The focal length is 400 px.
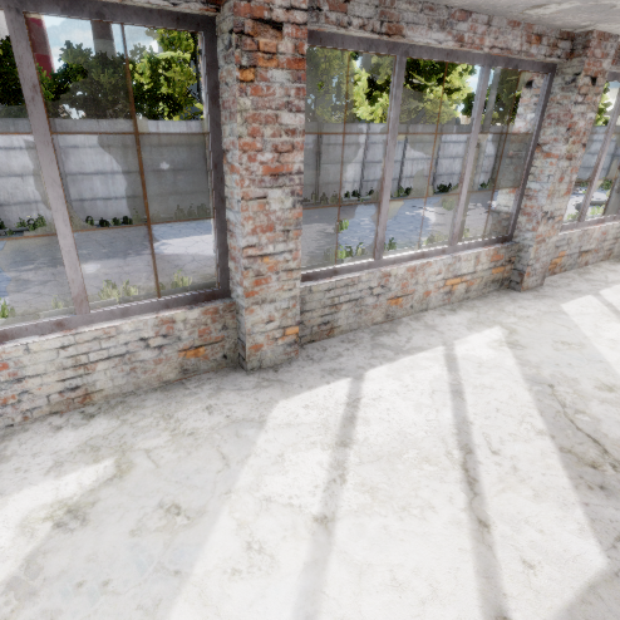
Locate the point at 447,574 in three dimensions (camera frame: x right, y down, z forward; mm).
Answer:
(732, 1430, 2173)

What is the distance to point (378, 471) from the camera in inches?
111

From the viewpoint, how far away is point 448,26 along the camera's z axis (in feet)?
13.4

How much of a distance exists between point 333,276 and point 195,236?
10737mm

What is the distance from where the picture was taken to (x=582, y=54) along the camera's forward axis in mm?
5142

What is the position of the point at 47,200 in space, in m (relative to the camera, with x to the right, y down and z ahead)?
(-9.97, -4.13, 14.59)

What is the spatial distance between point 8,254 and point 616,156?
123ft

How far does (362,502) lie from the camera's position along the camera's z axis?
257cm

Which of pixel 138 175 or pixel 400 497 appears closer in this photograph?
pixel 400 497

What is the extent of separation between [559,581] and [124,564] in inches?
92.1

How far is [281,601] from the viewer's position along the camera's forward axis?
197 cm

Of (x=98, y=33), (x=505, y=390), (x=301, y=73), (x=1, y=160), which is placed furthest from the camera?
(x=98, y=33)

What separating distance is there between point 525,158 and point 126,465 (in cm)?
606

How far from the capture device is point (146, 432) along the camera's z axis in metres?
3.05

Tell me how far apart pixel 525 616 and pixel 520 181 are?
5394mm

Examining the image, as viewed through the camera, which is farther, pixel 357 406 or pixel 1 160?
pixel 1 160

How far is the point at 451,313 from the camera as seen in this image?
17.9 feet

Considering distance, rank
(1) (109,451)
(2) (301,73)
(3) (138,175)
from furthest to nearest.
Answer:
1. (3) (138,175)
2. (2) (301,73)
3. (1) (109,451)

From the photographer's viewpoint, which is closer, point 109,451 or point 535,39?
point 109,451

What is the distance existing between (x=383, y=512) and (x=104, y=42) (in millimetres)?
98403

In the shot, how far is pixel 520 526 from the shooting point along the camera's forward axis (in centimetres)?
249

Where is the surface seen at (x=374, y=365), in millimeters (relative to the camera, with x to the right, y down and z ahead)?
(639, 578, 4143)

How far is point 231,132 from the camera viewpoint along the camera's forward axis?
315 cm
